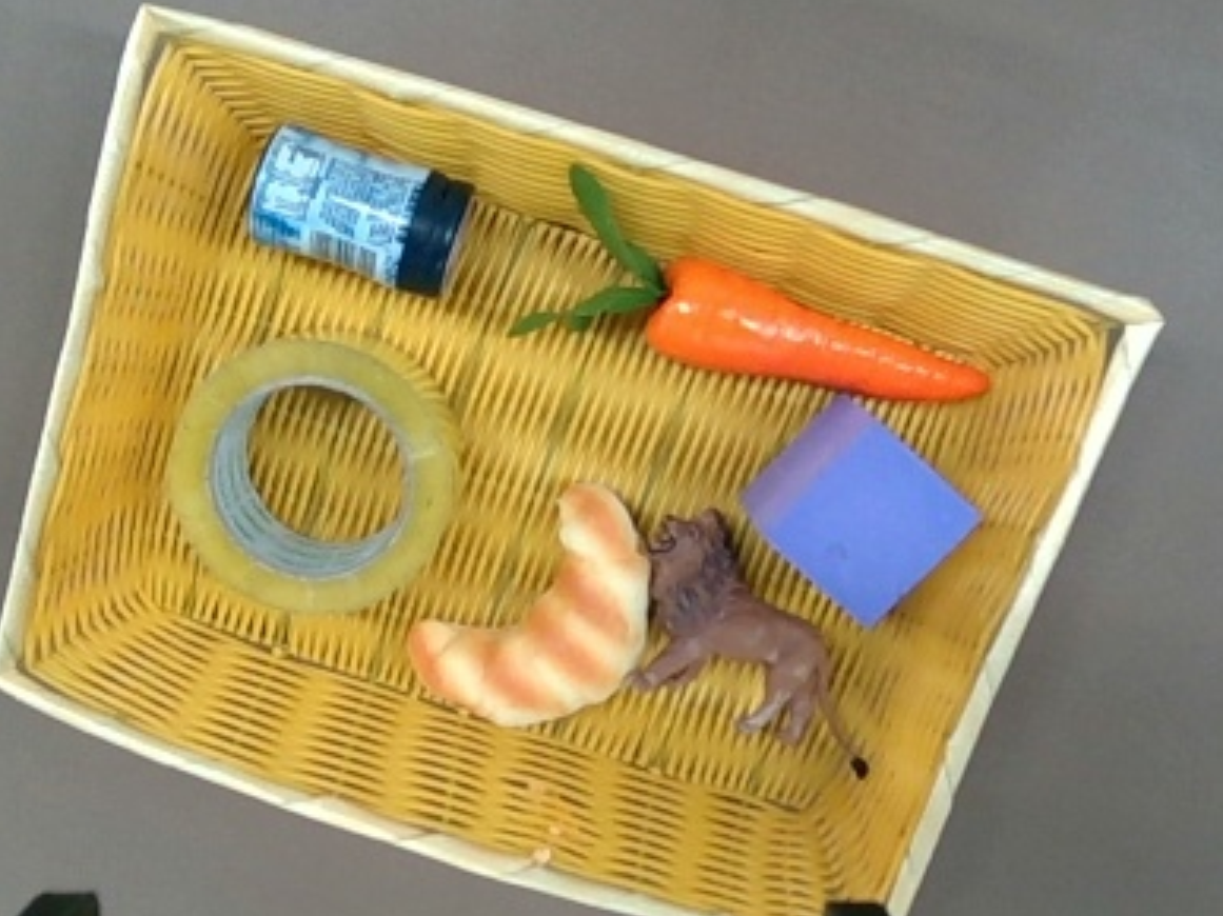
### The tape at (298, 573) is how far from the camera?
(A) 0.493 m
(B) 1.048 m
A

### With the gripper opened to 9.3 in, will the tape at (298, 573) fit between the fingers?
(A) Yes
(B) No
A

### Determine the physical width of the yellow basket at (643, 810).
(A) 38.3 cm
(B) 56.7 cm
A

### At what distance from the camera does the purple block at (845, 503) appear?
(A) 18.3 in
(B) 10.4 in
A

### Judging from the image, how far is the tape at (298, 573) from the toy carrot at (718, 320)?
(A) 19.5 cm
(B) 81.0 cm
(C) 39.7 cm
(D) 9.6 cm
A

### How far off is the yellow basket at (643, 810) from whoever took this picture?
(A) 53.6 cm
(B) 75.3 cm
A

